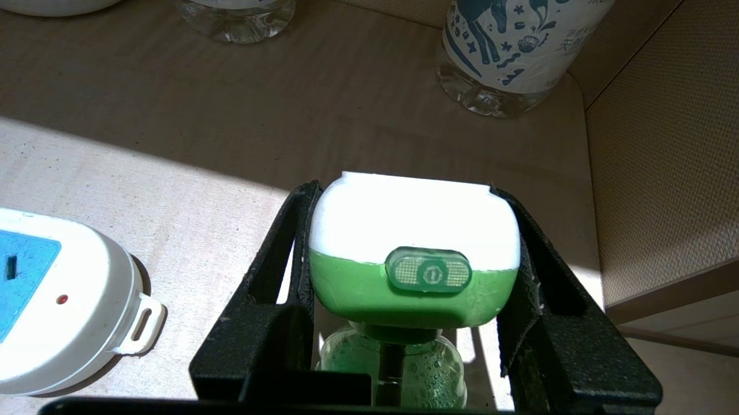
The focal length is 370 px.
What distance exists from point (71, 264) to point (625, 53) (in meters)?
0.26

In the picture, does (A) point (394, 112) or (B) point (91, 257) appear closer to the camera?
(B) point (91, 257)

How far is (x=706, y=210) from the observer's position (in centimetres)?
12.8

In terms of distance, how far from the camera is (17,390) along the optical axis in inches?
4.18

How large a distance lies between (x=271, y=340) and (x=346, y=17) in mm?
224

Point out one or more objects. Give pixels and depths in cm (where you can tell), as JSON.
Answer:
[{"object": "green liquid bottle", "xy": [424, 372]}, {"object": "power strip", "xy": [55, 305], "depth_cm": 10.9}]

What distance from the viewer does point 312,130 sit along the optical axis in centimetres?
18.8

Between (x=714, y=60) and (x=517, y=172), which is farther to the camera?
(x=517, y=172)

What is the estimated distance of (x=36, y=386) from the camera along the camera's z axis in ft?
0.36

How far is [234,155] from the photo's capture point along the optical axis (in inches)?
6.92

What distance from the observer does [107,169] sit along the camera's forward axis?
0.539 feet

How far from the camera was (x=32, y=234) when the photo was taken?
0.386 feet

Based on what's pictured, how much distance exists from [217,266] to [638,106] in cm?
20.6

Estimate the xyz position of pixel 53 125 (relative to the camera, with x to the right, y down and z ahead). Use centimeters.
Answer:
(-14.8, -3.9, 17.1)

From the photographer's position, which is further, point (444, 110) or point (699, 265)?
point (444, 110)

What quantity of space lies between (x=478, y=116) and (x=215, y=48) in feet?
0.50

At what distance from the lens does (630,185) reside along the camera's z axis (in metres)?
0.17

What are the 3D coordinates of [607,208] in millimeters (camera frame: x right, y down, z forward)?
(115, -1, 181)
